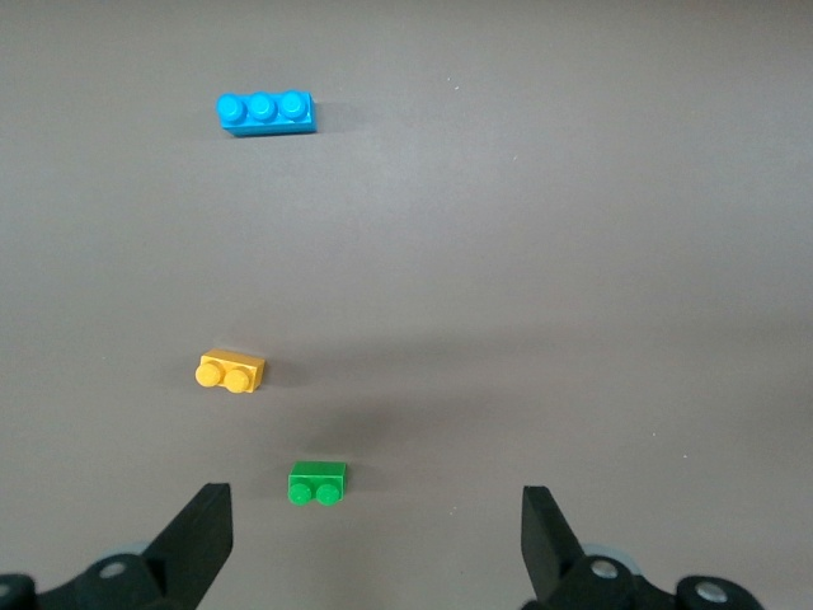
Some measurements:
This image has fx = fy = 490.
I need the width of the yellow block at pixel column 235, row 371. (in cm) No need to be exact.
7 centimetres
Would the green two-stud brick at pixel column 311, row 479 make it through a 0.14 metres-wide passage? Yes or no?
yes
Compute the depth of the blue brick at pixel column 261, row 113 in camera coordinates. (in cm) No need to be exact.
50 centimetres
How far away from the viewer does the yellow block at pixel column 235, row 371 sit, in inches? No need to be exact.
21 inches
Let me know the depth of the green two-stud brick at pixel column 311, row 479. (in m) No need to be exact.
0.57 metres
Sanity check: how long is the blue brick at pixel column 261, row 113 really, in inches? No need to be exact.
4 inches
